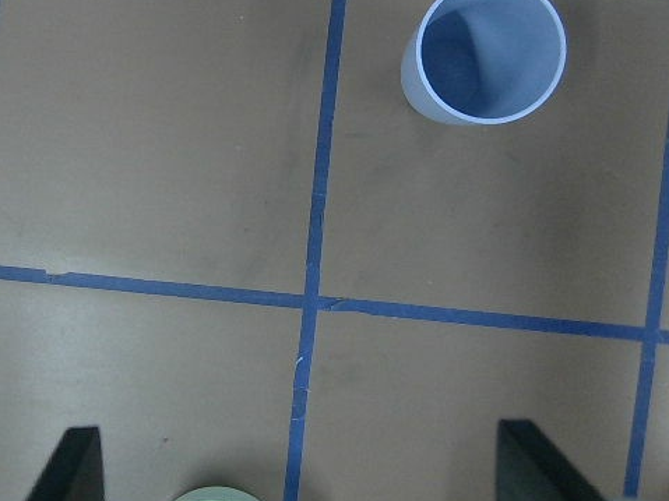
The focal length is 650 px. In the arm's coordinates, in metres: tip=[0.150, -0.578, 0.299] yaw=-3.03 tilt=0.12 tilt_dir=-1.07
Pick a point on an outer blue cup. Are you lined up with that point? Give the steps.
Outer blue cup: at (485, 57)
Spot straight below the gripper: (286, 295)
Gap right in the image ~ 0.135 m
Gap up in the image ~ 0.159 m
Image right, in the arm's axes = (cos(yaw), sin(yaw)) = (cos(-3.03), sin(-3.03)) = (-0.994, -0.111)
Image up, in the arm's axes = (-sin(yaw), cos(yaw)) = (0.111, -0.994)
Move = gap right * image right + gap up * image up = 0.135 * (-0.994, -0.111) + 0.159 * (0.111, -0.994) = (-0.117, -0.173) m
New position = tip + move = (0.150, -0.578) + (-0.117, -0.173) = (0.033, -0.751) m
Distance to move = sqrt((-0.117)**2 + (-0.173)**2) = 0.209 m
Lined up (within 0.02 m)? 0.209 >= 0.02, so no
